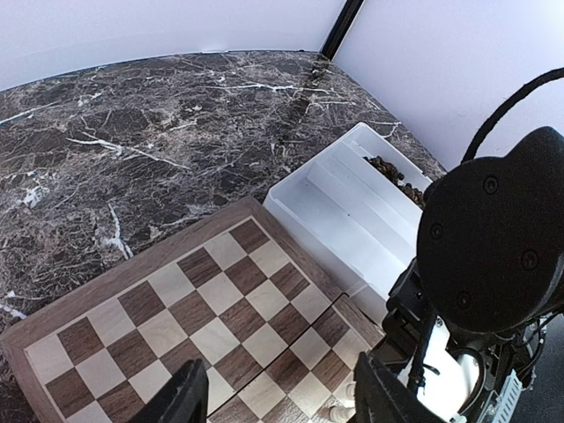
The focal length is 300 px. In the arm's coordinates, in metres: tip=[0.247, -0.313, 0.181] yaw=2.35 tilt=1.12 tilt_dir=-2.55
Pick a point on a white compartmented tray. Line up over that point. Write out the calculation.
White compartmented tray: pixel (344, 211)
Spot straight below the gripper: (214, 395)
Gap right in the image ≈ 0.154 m
Gap up in the image ≈ 0.229 m
Image right, in the arm's axes = (cos(yaw), sin(yaw)) = (cos(2.35), sin(2.35)) = (-0.703, 0.711)
Image up, in the arm's axes = (-sin(yaw), cos(yaw)) = (-0.711, -0.703)
Move = gap right · image right + gap up · image up = 0.154 · (-0.703, 0.711) + 0.229 · (-0.711, -0.703) = (-0.271, -0.051) m
Goal = tip + move = (0.247, -0.313) + (-0.271, -0.051) = (-0.024, -0.364) m
Distance to move = √((-0.271)² + (-0.051)²) = 0.276 m
Lined up before moving (within 0.02 m)? 0.276 ≥ 0.02, so no
